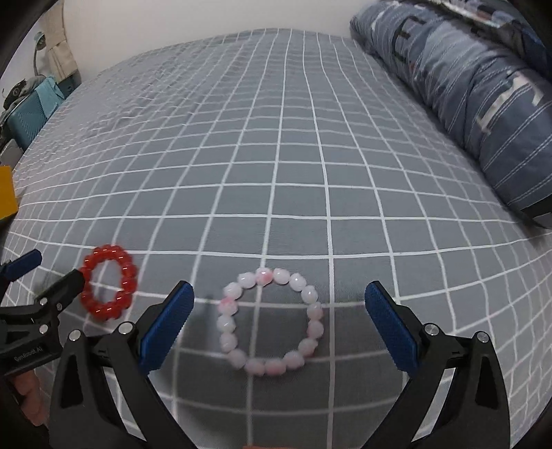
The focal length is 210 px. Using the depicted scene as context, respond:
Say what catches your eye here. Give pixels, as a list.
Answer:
- pale pink bead bracelet (271, 319)

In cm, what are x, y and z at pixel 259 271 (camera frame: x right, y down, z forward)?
(-1.4, 3.1, 14.0)

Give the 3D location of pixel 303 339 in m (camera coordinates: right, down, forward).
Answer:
(0.013, 0.071, 0.118)

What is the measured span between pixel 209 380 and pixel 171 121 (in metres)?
0.361

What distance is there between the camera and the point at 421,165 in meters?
0.227

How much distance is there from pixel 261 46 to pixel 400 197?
0.648m

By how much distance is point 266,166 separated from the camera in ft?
0.707

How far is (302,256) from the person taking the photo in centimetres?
15.4

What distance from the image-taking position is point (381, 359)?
0.352 ft

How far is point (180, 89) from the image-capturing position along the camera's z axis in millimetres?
377

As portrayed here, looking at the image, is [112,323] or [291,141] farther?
[291,141]

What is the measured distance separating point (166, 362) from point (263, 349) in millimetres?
68

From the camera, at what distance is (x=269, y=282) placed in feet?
0.455

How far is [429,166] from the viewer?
8.96 inches

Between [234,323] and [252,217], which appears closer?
[234,323]

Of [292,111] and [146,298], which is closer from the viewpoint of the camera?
[146,298]

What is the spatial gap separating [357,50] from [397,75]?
0.686ft

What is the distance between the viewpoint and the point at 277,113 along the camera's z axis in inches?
11.52
